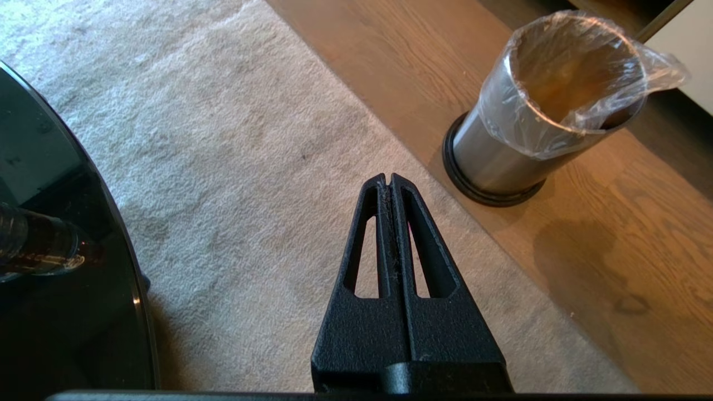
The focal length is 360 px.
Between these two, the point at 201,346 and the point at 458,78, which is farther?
the point at 458,78

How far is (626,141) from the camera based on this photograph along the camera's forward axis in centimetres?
82.9

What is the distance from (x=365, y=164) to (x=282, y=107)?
0.758 ft

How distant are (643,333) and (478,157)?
476mm

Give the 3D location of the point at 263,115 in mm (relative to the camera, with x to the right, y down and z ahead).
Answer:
(-208, -208, 816)

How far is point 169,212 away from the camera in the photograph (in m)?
0.745

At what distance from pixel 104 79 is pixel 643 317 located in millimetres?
1260

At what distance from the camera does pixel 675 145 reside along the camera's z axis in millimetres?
829

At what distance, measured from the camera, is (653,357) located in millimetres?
700

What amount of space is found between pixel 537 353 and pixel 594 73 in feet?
1.656

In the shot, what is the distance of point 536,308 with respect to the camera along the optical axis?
0.716 metres

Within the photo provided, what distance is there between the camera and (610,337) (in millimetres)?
708

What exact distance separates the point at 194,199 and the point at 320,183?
0.260m

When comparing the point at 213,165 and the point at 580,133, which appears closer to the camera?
the point at 580,133

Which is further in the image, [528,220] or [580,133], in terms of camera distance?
[528,220]

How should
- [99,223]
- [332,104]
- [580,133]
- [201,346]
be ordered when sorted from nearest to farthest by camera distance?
[99,223], [580,133], [201,346], [332,104]

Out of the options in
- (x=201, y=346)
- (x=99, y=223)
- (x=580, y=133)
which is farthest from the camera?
(x=201, y=346)

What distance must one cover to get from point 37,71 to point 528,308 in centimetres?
119.5

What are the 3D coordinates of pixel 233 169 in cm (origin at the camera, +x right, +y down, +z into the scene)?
(-26.0, -8.3, 77.5)

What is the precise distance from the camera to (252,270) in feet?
2.354

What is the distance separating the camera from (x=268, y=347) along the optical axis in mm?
680

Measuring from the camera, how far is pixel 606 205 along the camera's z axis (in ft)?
2.570

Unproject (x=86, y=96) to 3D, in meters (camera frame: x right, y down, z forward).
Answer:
(-0.608, -0.252, 0.820)
